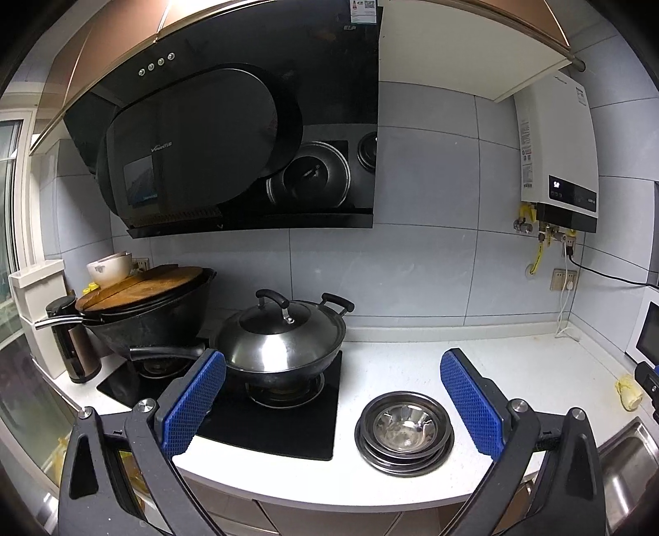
Is the countertop located at 514,370 more in the foreground than the stove located at 271,417?
A: No B: Yes
Answer: A
How far off is the spot at pixel 509,225 from whoever took this picture?
A: 24.0 cm B: 39.5 cm C: 65.1 cm
Answer: C
Who's farther from the camera here, the spot at pixel 329,121 or the spot at pixel 223,450?
A: the spot at pixel 223,450 B: the spot at pixel 329,121
Answer: B
Determine the distance from the countertop located at 514,370 to the stove located at 271,417.
A: 71.2 cm B: 146.9 cm C: 303.0 cm
Answer: A
From the spot at pixel 185,254, how far is the spot at pixel 223,450?
A: 65.1 cm B: 129.7 cm
Answer: A
Based on this photo, what's the distance between the spot at pixel 209,243 and the spot at pixel 329,121?
A: 54.1 cm B: 100.7 cm
Answer: A
